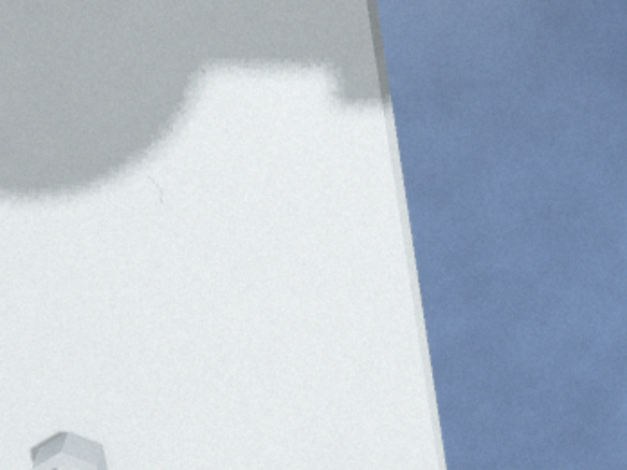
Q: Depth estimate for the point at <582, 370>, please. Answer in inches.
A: 39.7
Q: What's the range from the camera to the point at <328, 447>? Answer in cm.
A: 24.4
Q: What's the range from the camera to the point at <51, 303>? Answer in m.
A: 0.227
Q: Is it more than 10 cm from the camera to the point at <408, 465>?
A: Yes
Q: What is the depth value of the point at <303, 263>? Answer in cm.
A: 22.3
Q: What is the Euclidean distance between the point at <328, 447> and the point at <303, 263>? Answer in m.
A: 0.051
